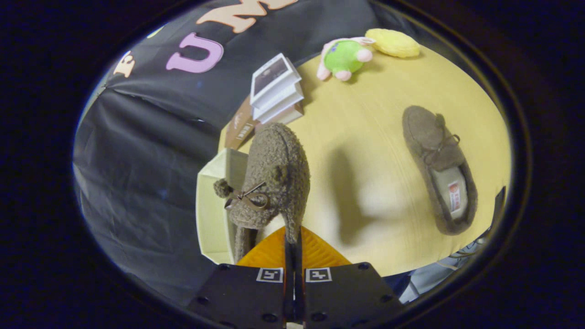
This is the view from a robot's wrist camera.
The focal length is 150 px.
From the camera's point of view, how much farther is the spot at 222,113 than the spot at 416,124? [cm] ~70.0 cm
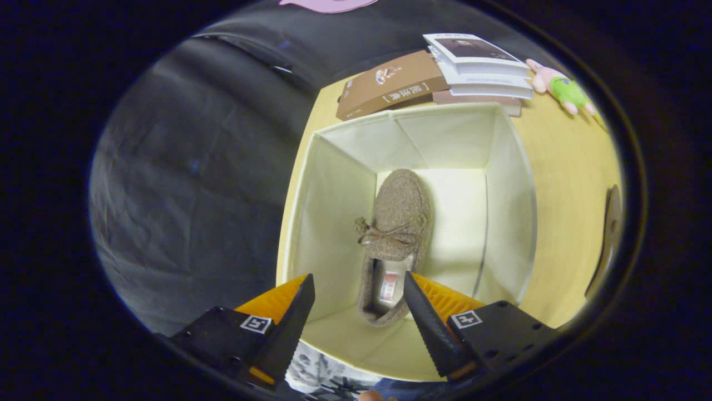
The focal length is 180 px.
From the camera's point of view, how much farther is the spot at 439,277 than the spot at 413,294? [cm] ~12.1 cm
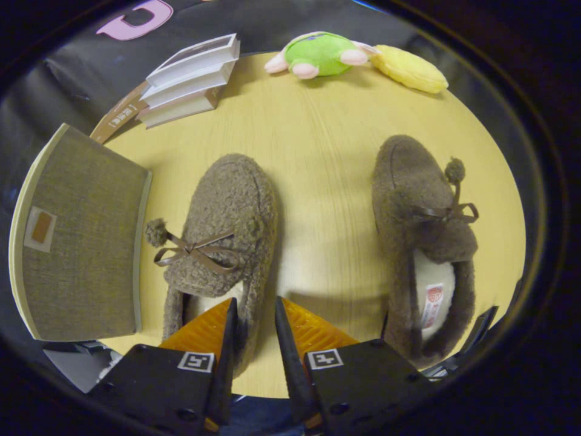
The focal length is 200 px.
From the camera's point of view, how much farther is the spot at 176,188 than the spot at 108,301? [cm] ~9.6 cm
